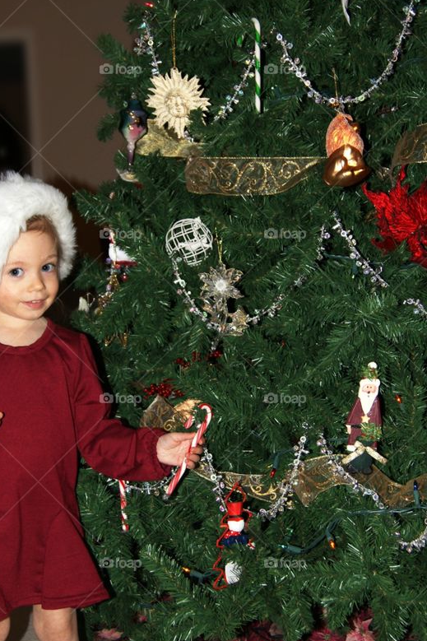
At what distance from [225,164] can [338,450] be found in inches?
23.3

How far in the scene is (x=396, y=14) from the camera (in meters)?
1.75

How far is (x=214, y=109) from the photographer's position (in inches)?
69.9

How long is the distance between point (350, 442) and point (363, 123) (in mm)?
603

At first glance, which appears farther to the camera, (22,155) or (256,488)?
(22,155)

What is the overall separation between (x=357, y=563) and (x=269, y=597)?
0.26 meters

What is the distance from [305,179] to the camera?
5.47 feet

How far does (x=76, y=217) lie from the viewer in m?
3.68

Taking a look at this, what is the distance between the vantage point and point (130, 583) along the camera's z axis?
1896 mm

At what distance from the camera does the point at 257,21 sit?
65.8 inches

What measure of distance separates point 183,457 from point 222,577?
364 mm

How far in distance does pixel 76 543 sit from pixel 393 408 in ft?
2.07

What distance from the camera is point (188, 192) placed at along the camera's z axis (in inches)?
69.6

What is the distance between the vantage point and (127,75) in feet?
6.12

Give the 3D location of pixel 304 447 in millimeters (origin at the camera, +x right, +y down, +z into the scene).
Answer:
(174, 244, 1734)

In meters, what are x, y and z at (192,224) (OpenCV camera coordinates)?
(-0.04, -0.18, 1.72)

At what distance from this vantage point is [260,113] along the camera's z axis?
1728mm

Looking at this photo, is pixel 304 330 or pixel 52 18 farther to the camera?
pixel 52 18

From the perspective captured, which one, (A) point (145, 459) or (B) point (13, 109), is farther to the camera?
(B) point (13, 109)

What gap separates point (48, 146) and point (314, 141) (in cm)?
262

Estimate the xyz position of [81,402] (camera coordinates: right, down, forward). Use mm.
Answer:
(-234, 146, 1603)
